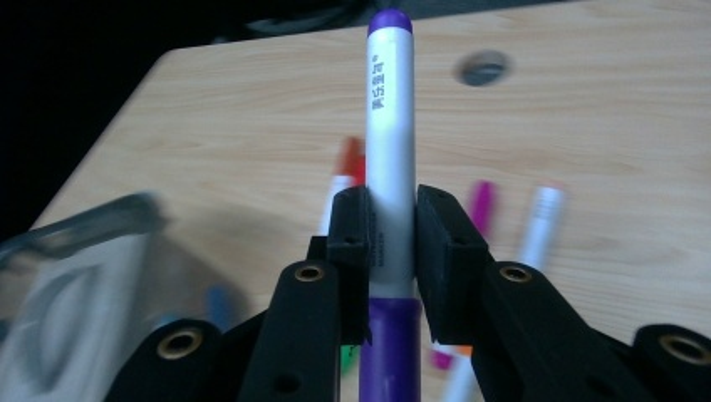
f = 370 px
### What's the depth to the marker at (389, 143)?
about 10.7cm

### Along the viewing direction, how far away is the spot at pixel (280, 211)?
about 35.0cm

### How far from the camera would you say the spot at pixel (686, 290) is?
about 20.6cm

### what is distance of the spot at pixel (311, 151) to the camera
about 37.7cm

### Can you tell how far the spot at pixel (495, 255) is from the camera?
about 25.4cm

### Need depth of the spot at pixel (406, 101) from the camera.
about 11.4cm

